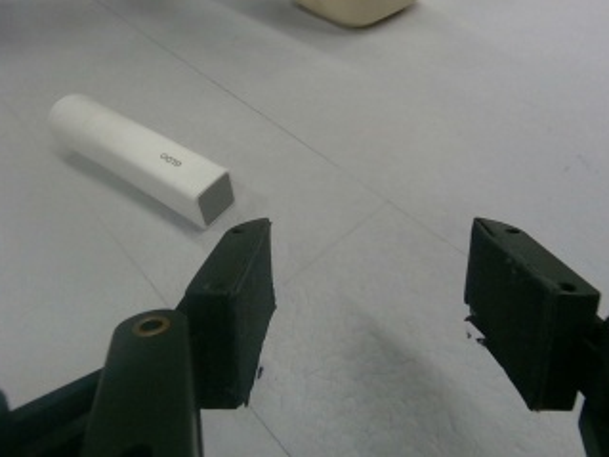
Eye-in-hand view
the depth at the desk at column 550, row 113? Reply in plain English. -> The camera sees the desk at column 550, row 113 at a depth of 0.217 meters.
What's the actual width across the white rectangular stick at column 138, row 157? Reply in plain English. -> A gripper closing on the white rectangular stick at column 138, row 157 needs an opening of about 0.023 meters.
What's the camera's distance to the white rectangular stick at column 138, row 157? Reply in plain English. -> The estimated depth of the white rectangular stick at column 138, row 157 from the camera is 0.162 meters.
